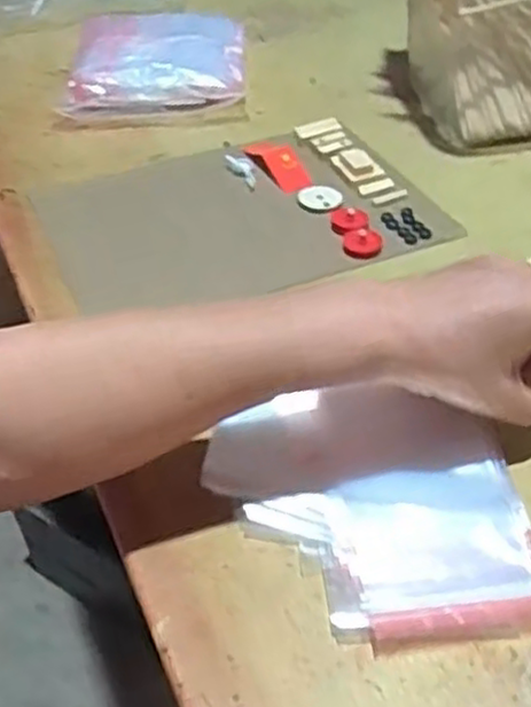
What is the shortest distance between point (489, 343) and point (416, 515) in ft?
0.298

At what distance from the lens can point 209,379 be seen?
13.78 inches

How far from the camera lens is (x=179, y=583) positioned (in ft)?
1.221

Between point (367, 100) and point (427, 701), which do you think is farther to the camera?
point (367, 100)

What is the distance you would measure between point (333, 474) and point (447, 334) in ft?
0.329

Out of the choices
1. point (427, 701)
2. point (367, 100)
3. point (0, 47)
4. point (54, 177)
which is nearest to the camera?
point (427, 701)

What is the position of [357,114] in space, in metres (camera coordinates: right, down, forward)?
(0.088, -0.225, 0.761)

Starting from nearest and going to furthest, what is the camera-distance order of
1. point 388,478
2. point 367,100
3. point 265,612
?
point 265,612 < point 388,478 < point 367,100

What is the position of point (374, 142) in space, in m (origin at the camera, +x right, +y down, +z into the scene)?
(0.096, -0.184, 0.703)

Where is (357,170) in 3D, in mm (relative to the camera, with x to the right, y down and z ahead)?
(75, -147, 645)

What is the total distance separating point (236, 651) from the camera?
1.131 ft

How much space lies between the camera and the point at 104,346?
13.44 inches

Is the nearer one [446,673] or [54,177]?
[446,673]

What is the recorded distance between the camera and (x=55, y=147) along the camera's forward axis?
28.67 inches

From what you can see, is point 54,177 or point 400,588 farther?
point 54,177

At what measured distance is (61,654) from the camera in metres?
1.162

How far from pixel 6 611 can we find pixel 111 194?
2.604 ft

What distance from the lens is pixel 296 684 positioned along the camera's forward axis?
0.333 metres

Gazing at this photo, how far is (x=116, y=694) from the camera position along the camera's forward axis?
110.2cm

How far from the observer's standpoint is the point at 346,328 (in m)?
0.359

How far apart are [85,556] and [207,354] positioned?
34.61 inches

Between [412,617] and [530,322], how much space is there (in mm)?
149

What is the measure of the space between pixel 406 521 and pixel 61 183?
44.2 cm
